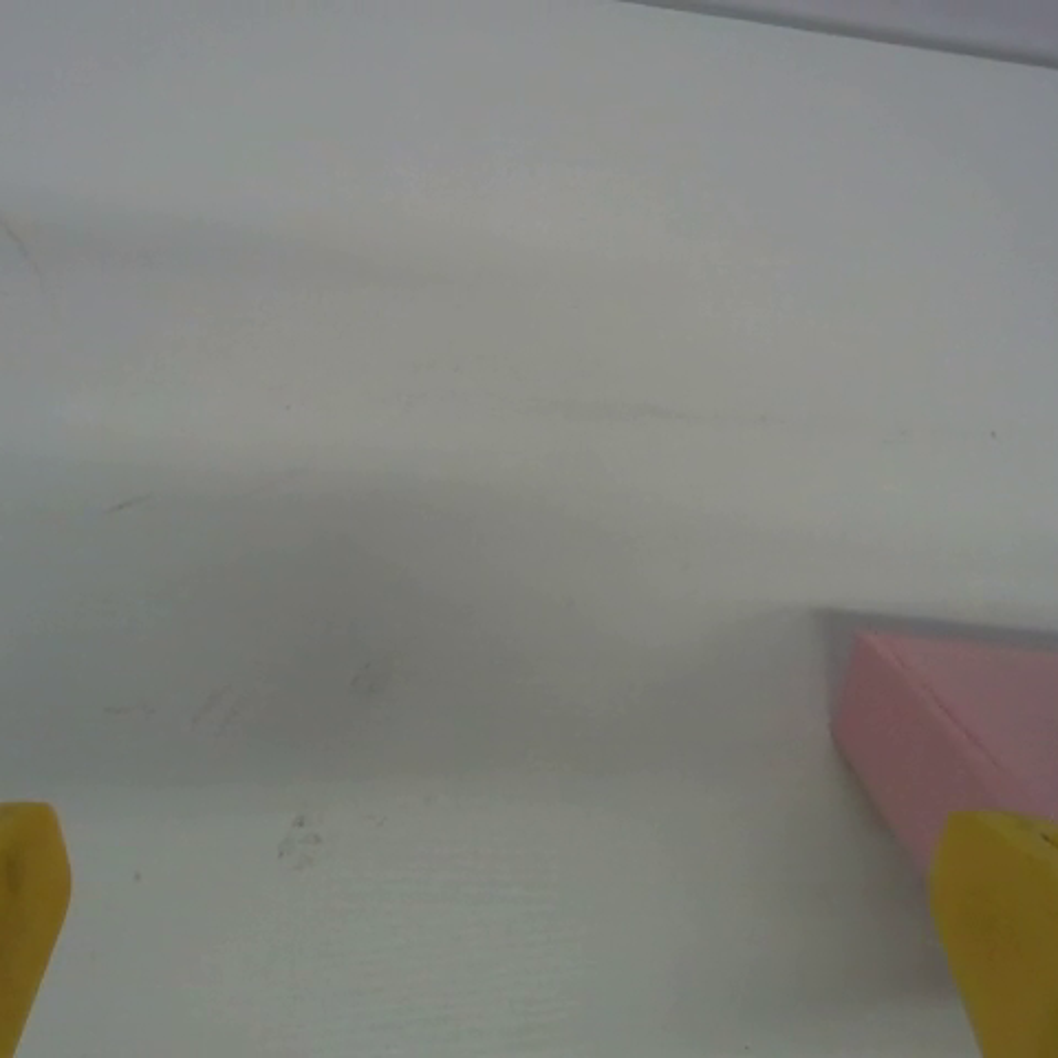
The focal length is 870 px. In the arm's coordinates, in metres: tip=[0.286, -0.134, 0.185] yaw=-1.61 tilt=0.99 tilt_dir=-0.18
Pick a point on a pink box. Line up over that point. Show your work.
Pink box: at (946, 726)
Where the gripper would land: (369, 953)
Error right in the picture ≈ 0.143 m
Error up in the picture ≈ 0.053 m
Picture right, in the arm's axes = (cos(yaw), sin(yaw)) = (cos(-1.61), sin(-1.61)) = (-0.039, -0.999)
Picture up, in the arm's axes = (-sin(yaw), cos(yaw)) = (0.999, -0.039)
Move = error right × picture right + error up × picture up = 0.143 × (-0.039, -0.999) + 0.053 × (0.999, -0.039) = (0.047, -0.145) m
New position = tip + move = (0.286, -0.134) + (0.047, -0.145) = (0.333, -0.279) m
Length of the move = √(0.047² + (-0.145)²) = 0.152 m
Lined up to begin with (within 0.02 m)? 0.152 ≥ 0.02, so no
